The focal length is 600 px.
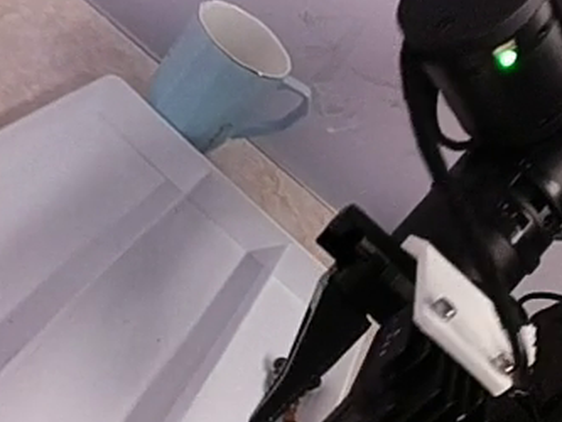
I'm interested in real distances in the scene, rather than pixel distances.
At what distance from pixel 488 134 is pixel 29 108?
1.058 feet

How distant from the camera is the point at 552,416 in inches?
16.36

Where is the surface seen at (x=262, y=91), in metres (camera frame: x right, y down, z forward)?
(-0.014, -0.085, 0.419)

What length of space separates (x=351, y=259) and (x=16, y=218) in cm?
21.8

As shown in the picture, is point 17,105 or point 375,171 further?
point 375,171

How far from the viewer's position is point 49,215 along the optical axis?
355mm

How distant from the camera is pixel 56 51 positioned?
17.94 inches

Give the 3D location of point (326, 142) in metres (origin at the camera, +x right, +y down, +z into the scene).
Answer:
(0.048, -0.072, 0.626)

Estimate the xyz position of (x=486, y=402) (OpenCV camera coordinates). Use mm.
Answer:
(58, 55, 158)

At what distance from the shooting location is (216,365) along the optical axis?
366 mm

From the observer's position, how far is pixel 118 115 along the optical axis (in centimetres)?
43.7

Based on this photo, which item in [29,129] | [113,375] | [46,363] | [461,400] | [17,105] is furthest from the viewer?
[17,105]

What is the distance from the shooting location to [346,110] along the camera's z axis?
0.601 metres

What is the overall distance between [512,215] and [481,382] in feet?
0.277

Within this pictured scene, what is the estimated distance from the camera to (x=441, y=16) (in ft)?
0.593

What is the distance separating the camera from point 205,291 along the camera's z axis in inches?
15.77

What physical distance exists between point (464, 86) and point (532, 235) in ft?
0.226

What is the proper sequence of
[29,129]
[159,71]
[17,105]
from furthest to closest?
[159,71] → [17,105] → [29,129]

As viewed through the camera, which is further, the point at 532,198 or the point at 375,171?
the point at 375,171

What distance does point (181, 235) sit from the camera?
0.419 metres

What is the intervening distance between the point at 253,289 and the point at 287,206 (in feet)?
0.388

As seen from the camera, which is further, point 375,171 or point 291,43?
point 375,171

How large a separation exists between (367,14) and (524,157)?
0.366 metres
